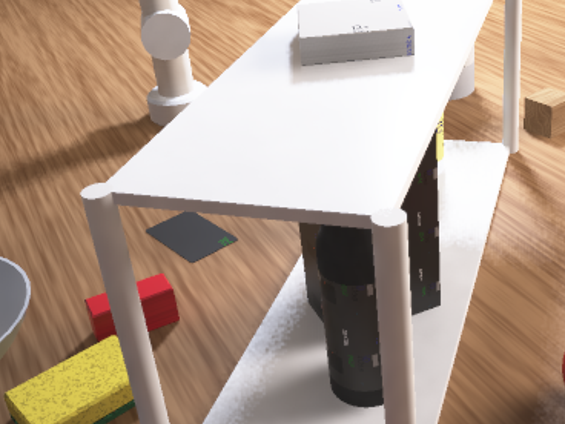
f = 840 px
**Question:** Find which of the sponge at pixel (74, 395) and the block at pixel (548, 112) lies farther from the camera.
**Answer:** The block

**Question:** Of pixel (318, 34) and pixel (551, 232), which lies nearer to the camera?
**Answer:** Pixel (318, 34)

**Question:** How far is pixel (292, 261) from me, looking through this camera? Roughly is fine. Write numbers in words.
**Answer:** Seventy-seven centimetres

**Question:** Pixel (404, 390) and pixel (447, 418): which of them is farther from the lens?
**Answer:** Pixel (447, 418)

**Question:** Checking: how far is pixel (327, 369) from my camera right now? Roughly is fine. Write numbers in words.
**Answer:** Sixty-three centimetres

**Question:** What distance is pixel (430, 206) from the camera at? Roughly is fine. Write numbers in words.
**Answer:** Sixty-three centimetres

